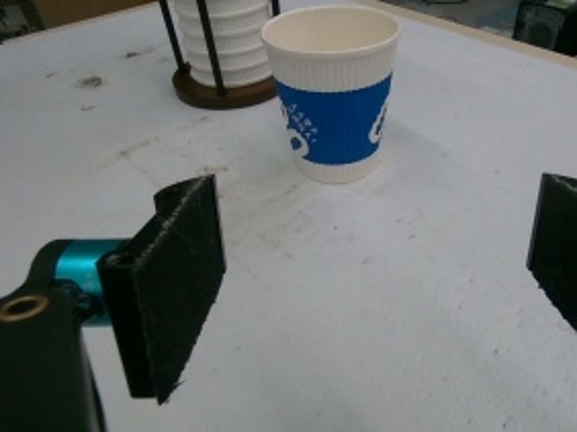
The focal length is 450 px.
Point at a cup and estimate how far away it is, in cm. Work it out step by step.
Pixel: (330, 105)
Opposite edges: (279, 94), (387, 94)
Apparent size = 387 - 279 = 108 px
Actual size ~ 6.3 cm
Depth = focal length * actual size / apparent size = 450 * 6.3 / 108 = 26.2 cm
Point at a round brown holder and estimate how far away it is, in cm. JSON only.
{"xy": [199, 95], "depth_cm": 37.3}
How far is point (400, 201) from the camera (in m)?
0.28
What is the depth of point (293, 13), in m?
0.27
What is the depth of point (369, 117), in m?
0.26
